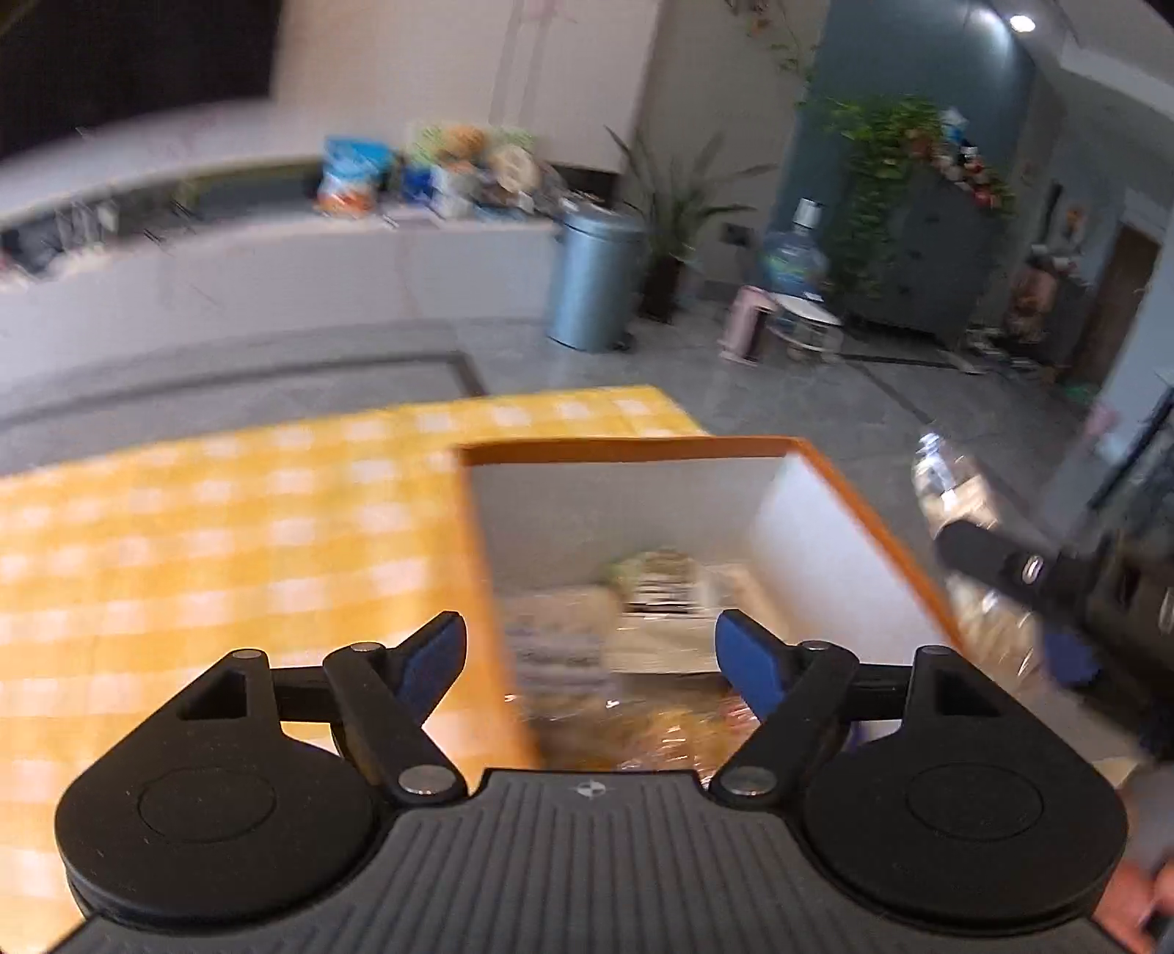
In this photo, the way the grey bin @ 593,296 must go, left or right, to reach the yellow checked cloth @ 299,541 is left.
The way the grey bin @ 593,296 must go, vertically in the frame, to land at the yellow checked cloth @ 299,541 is down.
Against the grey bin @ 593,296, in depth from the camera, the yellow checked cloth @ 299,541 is closer.
